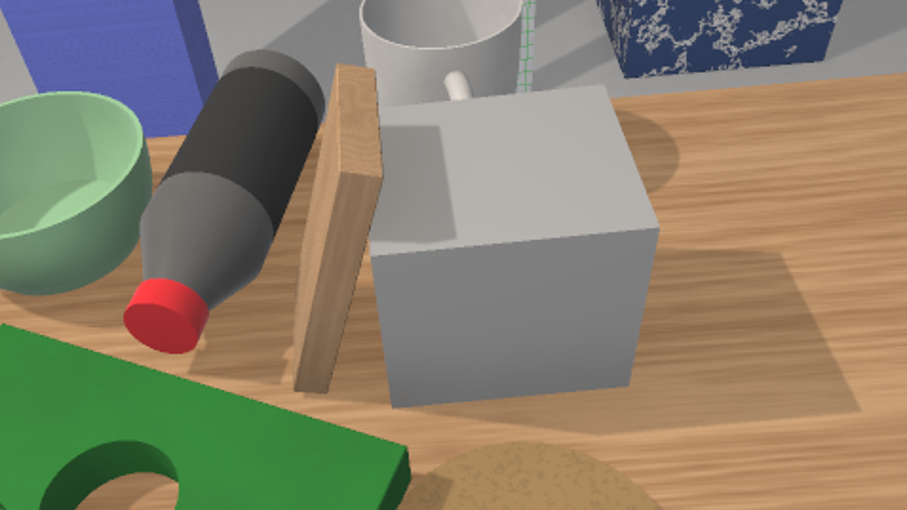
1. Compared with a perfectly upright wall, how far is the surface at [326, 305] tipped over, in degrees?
0
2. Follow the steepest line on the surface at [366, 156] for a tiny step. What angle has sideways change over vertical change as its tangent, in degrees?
73
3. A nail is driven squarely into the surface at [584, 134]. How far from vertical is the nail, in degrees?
0
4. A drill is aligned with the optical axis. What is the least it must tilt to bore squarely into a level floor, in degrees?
46
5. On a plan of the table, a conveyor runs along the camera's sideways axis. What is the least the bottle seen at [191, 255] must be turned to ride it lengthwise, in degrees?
82
